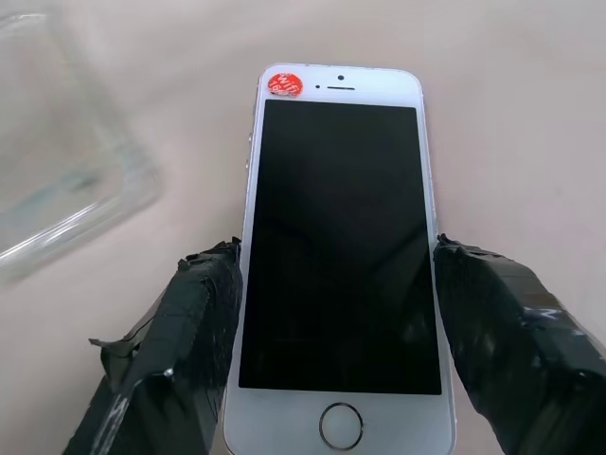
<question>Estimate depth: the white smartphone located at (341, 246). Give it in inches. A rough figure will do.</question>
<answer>Somewhere near 4 in.</answer>
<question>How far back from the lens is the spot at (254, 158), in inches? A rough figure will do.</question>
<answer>It's 4 in away.</answer>
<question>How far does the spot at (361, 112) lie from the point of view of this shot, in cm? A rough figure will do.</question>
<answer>It's 12 cm away.</answer>
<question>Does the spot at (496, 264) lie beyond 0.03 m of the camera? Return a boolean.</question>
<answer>true</answer>
